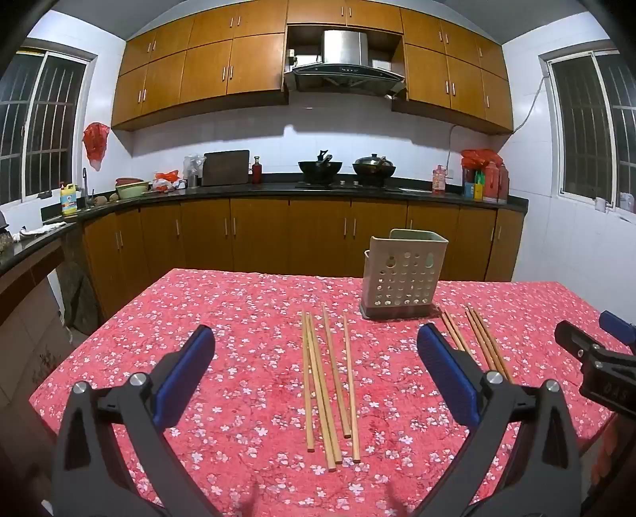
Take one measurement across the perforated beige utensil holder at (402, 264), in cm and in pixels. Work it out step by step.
Actual size ≈ 15.8 cm
Edge pixels: (399, 318), (408, 229)
Size in the image = √((408 - 399)² + (318 - 229)²) = 89 px
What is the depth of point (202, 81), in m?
1.329
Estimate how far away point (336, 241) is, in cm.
155.5
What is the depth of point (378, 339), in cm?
34.8
